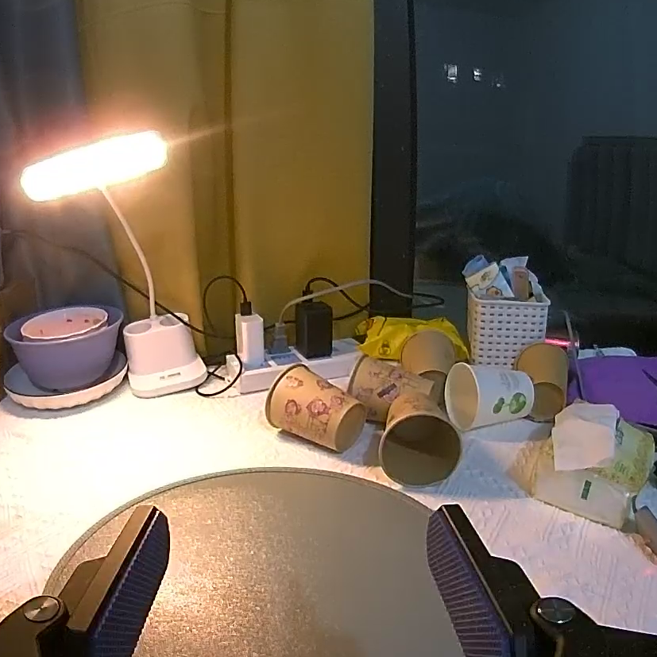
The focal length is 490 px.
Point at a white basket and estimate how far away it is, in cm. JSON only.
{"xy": [500, 327], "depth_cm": 56.3}
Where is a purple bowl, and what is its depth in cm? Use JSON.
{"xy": [67, 363], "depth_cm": 54.9}
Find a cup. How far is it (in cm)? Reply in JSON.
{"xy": [306, 406], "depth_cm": 46.2}
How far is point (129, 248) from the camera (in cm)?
59.3
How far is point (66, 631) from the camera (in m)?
0.070
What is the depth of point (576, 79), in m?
0.622
